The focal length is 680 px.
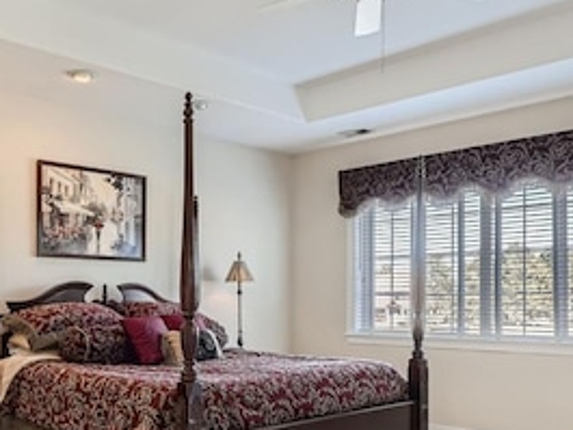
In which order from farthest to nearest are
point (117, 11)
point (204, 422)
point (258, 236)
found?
point (258, 236) > point (117, 11) > point (204, 422)

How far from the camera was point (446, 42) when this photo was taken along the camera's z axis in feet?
17.1

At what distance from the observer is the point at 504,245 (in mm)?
5898

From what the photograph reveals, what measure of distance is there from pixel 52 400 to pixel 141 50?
94.9 inches

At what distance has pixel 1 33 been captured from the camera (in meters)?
3.92

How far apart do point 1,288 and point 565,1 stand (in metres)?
4.09

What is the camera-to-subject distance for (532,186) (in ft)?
19.1

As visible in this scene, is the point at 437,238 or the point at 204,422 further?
the point at 437,238

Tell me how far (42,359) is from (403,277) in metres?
3.50

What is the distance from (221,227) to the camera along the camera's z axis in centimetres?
646

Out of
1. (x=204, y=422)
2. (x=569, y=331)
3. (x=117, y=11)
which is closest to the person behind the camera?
(x=204, y=422)

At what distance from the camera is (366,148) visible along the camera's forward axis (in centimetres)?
677

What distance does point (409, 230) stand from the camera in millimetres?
6495

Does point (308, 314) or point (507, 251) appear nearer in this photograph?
point (507, 251)

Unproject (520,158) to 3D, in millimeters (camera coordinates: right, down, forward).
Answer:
(1757, -393, 5801)

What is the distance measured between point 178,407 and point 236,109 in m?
3.03

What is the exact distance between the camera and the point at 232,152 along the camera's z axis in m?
6.69

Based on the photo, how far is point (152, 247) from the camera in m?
5.78

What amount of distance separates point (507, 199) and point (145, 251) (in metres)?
2.96

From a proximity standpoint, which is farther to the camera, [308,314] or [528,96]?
[308,314]

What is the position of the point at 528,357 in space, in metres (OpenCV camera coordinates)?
(1.86, 1.15, 5.65)

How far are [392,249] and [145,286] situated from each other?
234cm

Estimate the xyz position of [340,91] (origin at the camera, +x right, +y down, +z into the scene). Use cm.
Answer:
(39, -96, 586)
